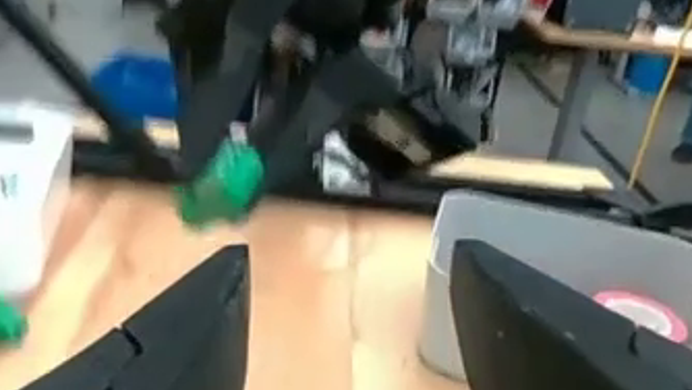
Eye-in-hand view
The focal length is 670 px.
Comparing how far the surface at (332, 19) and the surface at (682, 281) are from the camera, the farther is the surface at (682, 281).
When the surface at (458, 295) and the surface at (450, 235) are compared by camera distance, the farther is the surface at (450, 235).
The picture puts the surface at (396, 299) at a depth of 55.7 centimeters.
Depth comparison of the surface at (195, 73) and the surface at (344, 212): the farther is the surface at (344, 212).
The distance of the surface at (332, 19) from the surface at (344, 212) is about 43.6 centimeters.
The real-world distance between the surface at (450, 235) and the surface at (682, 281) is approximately 17.0 centimeters.
